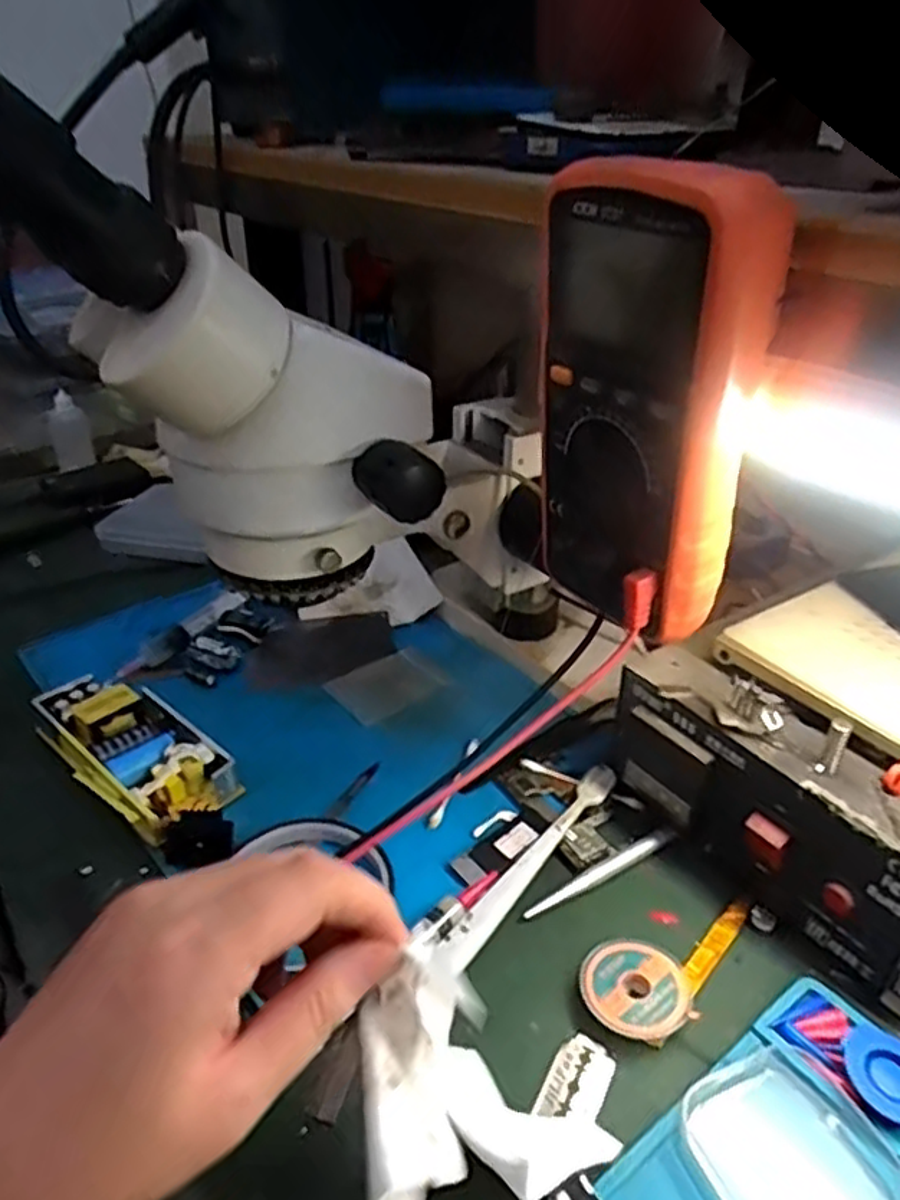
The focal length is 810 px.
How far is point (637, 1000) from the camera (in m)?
0.343
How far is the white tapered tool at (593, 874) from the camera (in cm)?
40.6
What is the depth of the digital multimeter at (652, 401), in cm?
31.9
